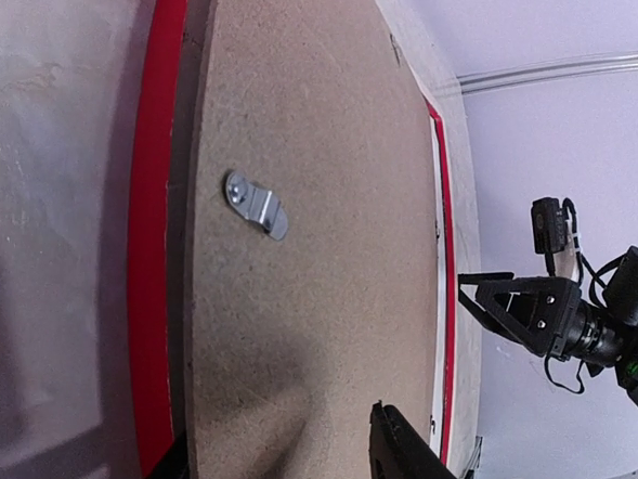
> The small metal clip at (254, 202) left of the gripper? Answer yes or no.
yes
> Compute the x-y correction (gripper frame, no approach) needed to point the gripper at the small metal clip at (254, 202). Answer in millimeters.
Move 11 millimeters left and 52 millimeters up.
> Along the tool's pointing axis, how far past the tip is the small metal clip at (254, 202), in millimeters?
Still 28 millimeters.
